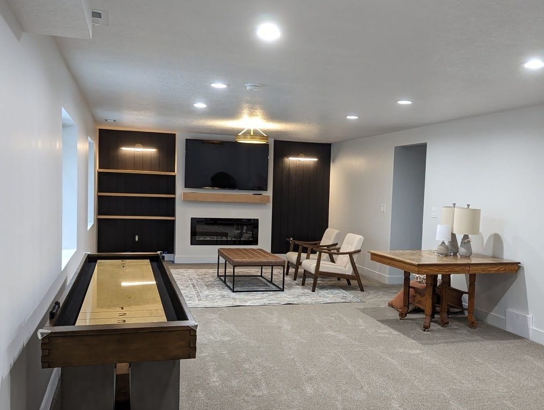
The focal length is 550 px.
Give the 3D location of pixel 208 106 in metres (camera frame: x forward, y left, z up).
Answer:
(6.67, 0.73, 1.15)

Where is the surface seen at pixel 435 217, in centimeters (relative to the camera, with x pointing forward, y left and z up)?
(705, -217, -16)

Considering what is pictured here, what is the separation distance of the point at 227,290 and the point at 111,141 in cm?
395

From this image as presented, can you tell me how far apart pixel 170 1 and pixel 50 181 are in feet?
4.84

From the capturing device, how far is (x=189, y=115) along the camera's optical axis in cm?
759

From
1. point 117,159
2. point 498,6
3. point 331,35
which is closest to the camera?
point 498,6

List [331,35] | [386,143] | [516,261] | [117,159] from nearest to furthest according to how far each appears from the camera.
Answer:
[331,35] → [516,261] → [386,143] → [117,159]

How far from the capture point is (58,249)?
4.21 m

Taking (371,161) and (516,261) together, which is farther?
(371,161)

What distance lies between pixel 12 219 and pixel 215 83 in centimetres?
297

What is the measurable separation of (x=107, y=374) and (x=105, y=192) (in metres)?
7.55

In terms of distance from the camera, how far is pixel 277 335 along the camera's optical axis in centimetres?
528

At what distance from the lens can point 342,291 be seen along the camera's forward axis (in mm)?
7656

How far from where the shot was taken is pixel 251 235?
413 inches

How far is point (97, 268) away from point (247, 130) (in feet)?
11.7

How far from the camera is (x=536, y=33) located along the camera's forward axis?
3.03 meters

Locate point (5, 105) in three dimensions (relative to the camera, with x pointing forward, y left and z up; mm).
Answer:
(2337, 1050, 389)

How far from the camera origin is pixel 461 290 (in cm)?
633

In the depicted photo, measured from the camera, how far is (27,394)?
2850 mm

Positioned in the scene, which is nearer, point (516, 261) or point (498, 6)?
point (498, 6)

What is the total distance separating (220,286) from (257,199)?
283cm

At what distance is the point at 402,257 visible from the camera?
582 cm
